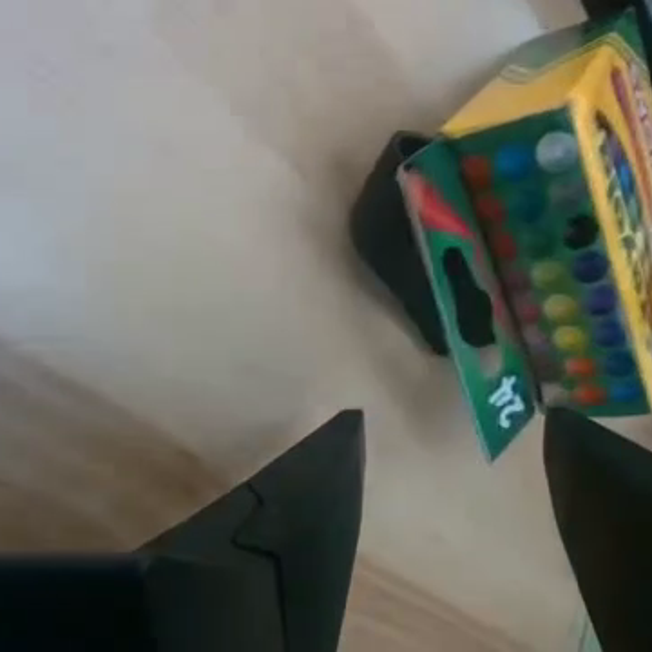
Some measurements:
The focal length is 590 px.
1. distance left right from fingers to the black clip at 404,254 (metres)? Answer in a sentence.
Lining my fingers up with the black clip at 404,254 takes a sideways move of 0.01 metres to the left.
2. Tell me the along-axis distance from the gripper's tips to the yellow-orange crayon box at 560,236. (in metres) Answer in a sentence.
The approach-axis offset between the TCP and the yellow-orange crayon box at 560,236 is 0.02 metres.
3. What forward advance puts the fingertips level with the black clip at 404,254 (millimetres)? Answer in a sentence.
Looking down the gripper's axis, the fingertips are behind the black clip at 404,254 by 23 millimetres.
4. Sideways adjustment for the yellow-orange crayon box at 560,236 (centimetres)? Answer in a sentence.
The left-right offset of the yellow-orange crayon box at 560,236 with respect to the end effector is 2 centimetres to the right.
